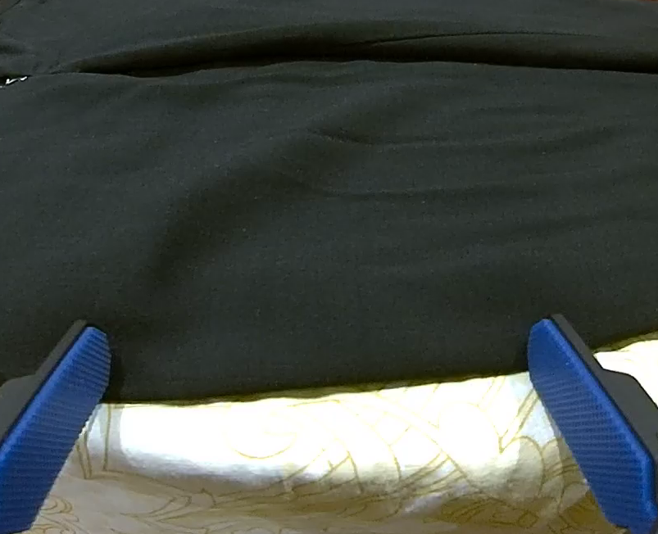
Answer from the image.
Query: Can you estimate how far the spot at pixel (x=369, y=294) is from the bed at pixel (x=324, y=480)?
Result: 1.9 inches
Query: Can you estimate how far the spot at pixel (x=343, y=3) is from the spot at pixel (x=370, y=405)?
Result: 10.0 inches
Query: Can you estimate how far the spot at pixel (x=339, y=402) is from the spot at pixel (x=643, y=156)?
Result: 6.2 inches
Query: Can you estimate how far the spot at pixel (x=47, y=296) is from the spot at pixel (x=379, y=106)?
Result: 5.6 inches
